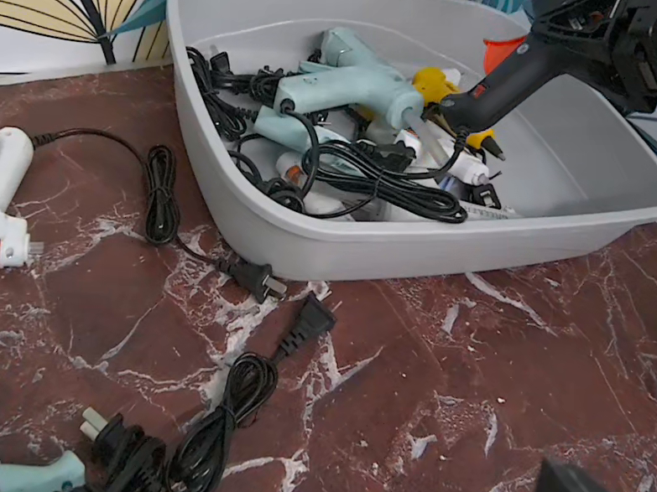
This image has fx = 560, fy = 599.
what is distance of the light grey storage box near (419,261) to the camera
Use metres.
About 0.458 m from the camera.
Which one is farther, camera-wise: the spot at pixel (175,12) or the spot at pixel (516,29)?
The spot at pixel (516,29), I'd say.
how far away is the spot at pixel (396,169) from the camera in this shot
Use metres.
Its depth is about 0.474 m.
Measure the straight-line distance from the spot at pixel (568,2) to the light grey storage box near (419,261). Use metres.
Best guess: 0.225 m.
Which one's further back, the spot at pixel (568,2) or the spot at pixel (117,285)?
The spot at pixel (568,2), I'd say.
